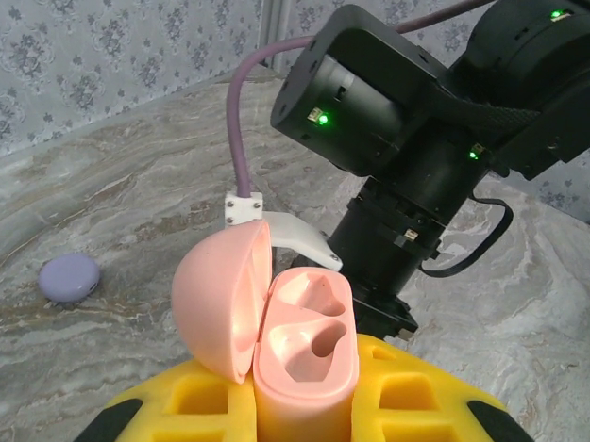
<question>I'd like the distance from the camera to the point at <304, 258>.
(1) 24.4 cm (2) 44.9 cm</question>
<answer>1</answer>
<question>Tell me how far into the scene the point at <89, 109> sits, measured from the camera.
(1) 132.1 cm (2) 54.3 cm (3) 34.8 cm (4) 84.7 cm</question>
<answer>2</answer>
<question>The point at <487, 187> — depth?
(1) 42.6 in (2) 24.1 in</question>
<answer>2</answer>
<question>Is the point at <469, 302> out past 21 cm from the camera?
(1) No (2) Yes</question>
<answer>2</answer>
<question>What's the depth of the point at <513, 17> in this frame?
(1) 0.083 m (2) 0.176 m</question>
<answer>2</answer>
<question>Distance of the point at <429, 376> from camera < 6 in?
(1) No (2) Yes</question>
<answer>2</answer>
